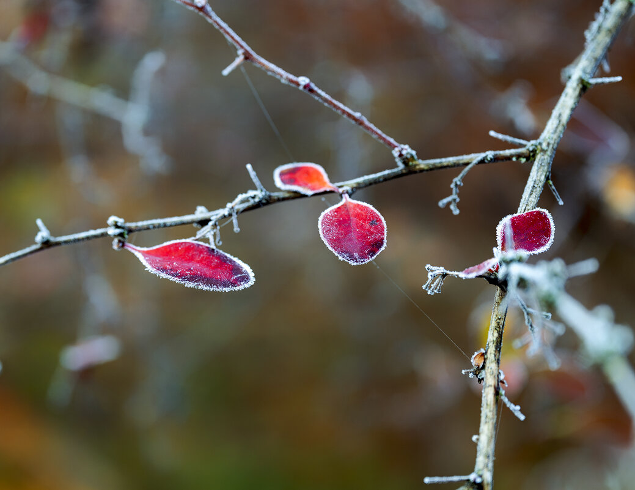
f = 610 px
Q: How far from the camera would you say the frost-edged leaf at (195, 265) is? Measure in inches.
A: 4.6 inches
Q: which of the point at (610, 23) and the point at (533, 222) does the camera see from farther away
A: the point at (610, 23)
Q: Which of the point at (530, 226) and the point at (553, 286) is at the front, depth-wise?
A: the point at (553, 286)
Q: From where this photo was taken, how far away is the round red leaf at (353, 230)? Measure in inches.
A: 4.6 inches
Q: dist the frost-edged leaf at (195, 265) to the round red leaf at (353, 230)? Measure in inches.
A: 1.2 inches
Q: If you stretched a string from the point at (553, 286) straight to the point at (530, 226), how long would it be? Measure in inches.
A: 1.0 inches
